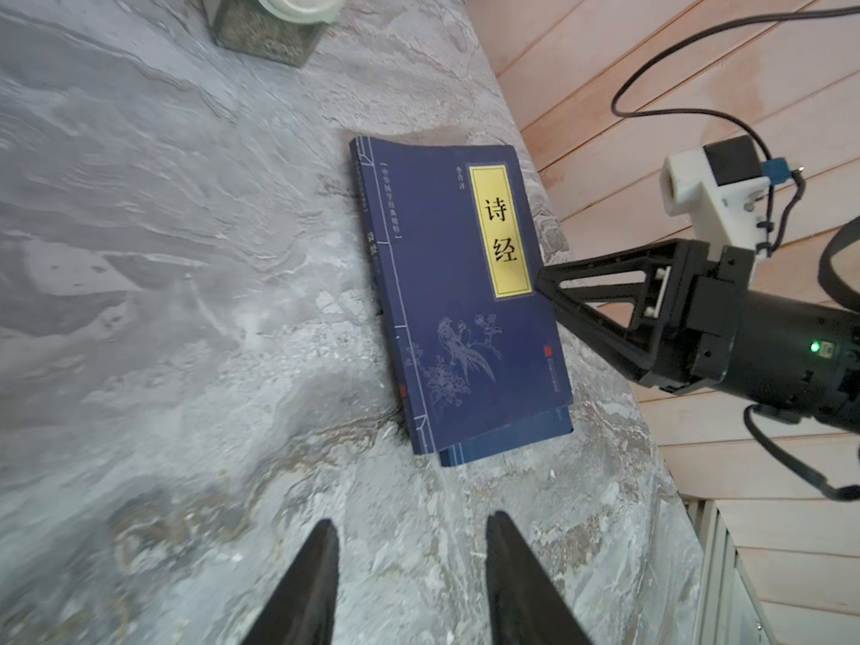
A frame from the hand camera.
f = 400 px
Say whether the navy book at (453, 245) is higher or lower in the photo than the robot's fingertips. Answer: Higher.
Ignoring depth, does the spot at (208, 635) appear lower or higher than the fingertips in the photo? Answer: Lower.
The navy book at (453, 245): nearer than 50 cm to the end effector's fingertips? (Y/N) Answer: Y.
